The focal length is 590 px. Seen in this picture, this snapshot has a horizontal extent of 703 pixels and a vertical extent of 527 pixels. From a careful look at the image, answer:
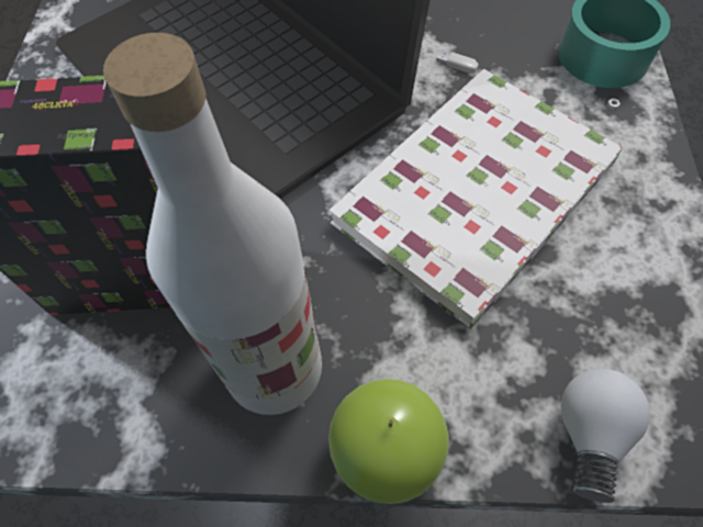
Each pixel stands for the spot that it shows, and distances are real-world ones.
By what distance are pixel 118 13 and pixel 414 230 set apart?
428 mm

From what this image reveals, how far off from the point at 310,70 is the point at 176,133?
0.420 meters

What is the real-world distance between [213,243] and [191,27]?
0.465 m

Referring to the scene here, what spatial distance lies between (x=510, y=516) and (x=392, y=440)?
3.491ft

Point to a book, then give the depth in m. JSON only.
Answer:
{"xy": [475, 193], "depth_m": 0.510}

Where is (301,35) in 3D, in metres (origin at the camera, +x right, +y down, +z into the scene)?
(-0.053, -0.243, 0.627)

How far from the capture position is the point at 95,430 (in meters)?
0.438

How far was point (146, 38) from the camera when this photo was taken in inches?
7.99

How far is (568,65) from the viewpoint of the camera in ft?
1.982

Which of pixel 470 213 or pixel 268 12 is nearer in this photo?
pixel 470 213

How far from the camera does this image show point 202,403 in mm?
446

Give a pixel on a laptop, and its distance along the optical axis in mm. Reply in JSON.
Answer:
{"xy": [280, 71], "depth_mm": 599}

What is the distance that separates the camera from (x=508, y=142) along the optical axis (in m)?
0.538

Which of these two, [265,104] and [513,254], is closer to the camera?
[513,254]

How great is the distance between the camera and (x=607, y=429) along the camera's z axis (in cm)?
38.2

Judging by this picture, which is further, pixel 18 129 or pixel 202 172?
pixel 18 129

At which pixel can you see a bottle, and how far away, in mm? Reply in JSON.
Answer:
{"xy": [216, 234], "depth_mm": 254}

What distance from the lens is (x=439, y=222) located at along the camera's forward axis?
49.7cm

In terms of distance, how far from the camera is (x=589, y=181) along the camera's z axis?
514mm

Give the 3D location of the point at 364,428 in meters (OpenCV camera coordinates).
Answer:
(0.008, 0.102, 0.364)
